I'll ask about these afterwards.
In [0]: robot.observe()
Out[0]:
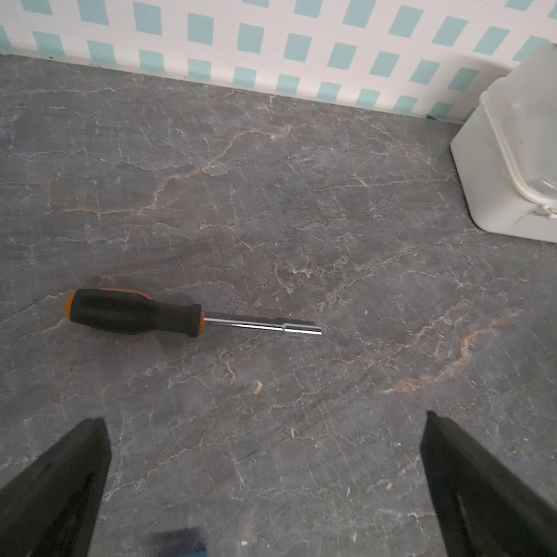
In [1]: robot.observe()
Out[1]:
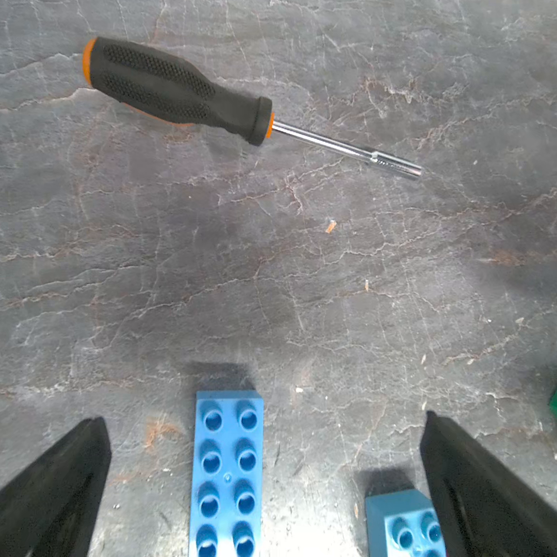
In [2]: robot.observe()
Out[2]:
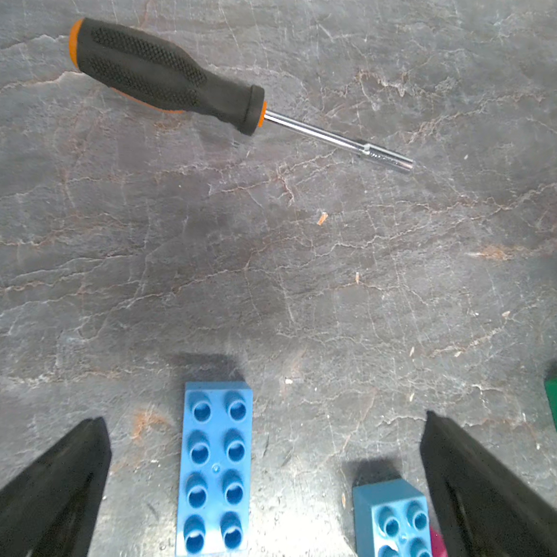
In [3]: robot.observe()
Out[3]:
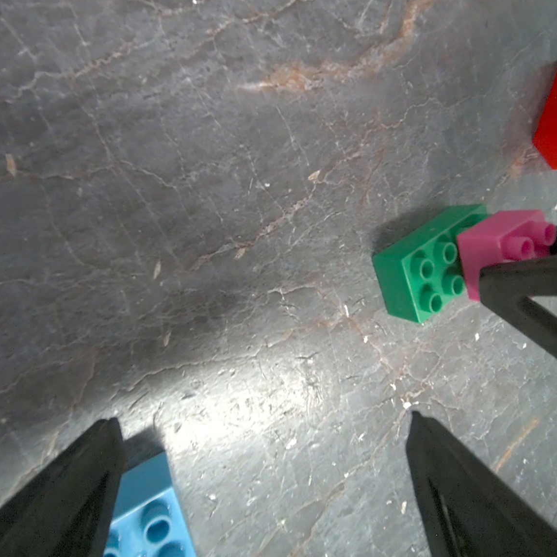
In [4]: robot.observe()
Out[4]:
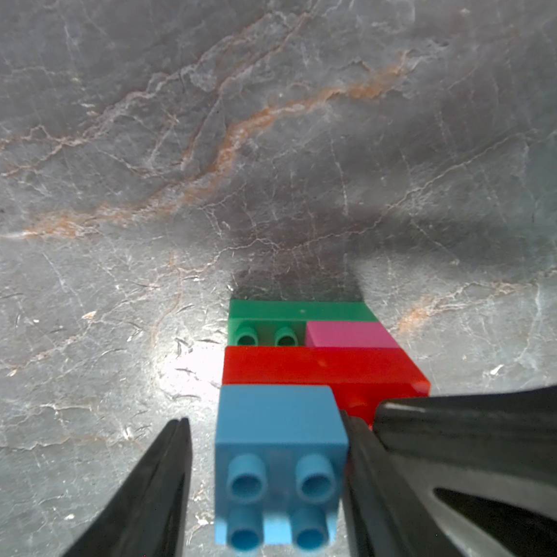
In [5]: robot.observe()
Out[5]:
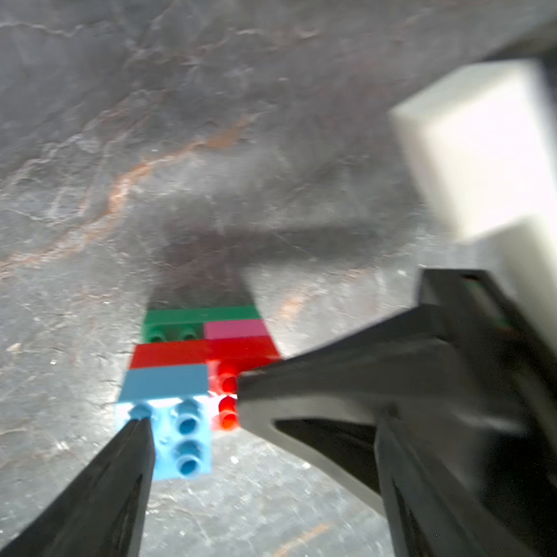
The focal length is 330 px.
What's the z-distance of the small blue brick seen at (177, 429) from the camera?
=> The image puts the small blue brick seen at (177, 429) at a depth of 0.112 m.
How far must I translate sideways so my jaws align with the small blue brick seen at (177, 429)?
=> The left/right gap between the gripper fingers and the small blue brick seen at (177, 429) measures 0.028 m left.
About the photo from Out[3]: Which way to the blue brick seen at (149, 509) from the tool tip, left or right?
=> Measured against the claw, the blue brick seen at (149, 509) lies left.
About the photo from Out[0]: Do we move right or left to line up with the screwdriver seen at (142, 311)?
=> The lateral correction needed for the screwdriver seen at (142, 311) is to the left.
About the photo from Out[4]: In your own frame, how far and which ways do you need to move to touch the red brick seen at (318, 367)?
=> The three-part move needed to put the fingertips on the red brick seen at (318, 367) is 0.019 m right, 0.013 m up and 0.015 m forward.
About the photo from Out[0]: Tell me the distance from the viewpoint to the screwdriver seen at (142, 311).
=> The depth of the screwdriver seen at (142, 311) is 0.236 m.
